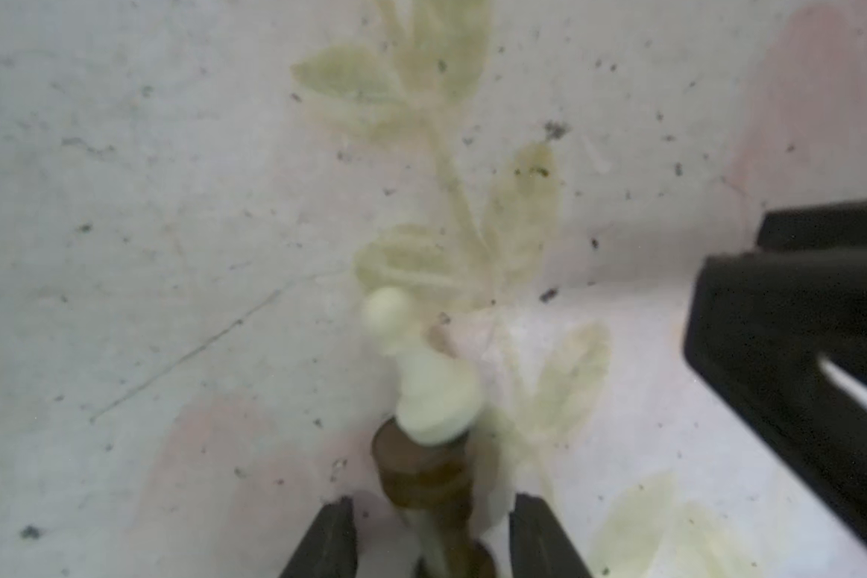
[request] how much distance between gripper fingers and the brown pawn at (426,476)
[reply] 0.016 meters
